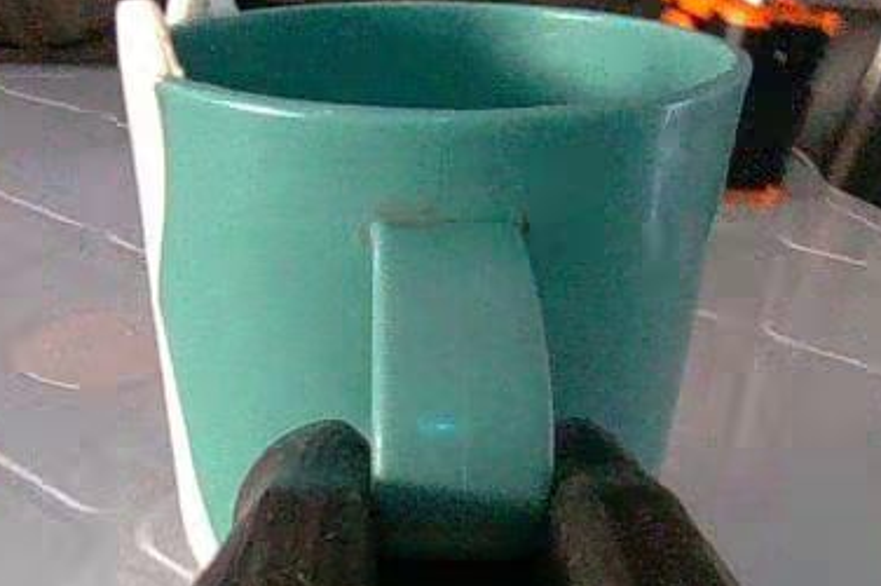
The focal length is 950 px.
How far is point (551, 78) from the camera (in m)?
0.17
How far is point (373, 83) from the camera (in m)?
0.18
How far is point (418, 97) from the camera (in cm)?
18.2
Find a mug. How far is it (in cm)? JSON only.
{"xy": [427, 216], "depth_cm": 9.8}
